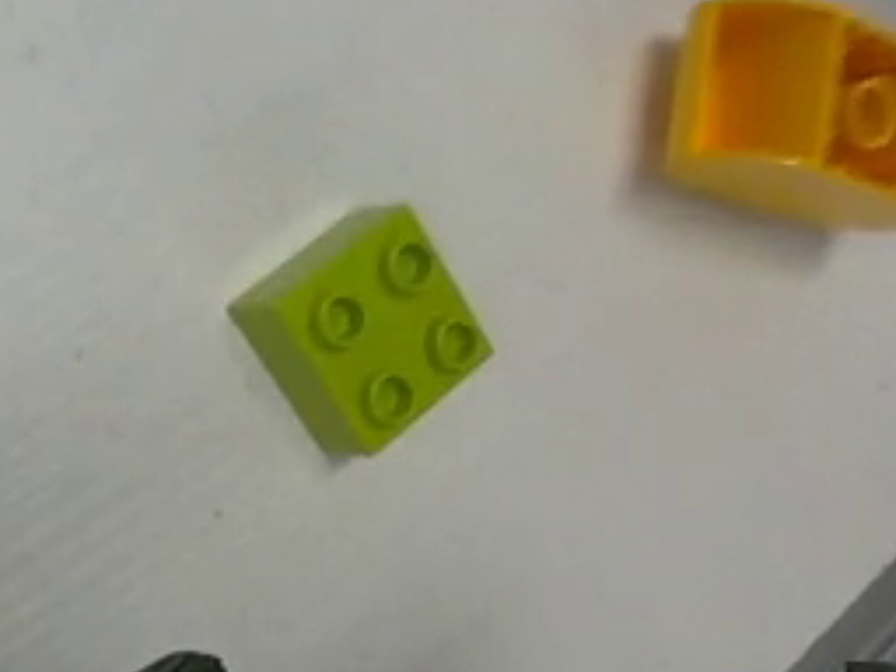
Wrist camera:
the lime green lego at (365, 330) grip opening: 3.5 centimetres
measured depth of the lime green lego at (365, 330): 22.9 centimetres
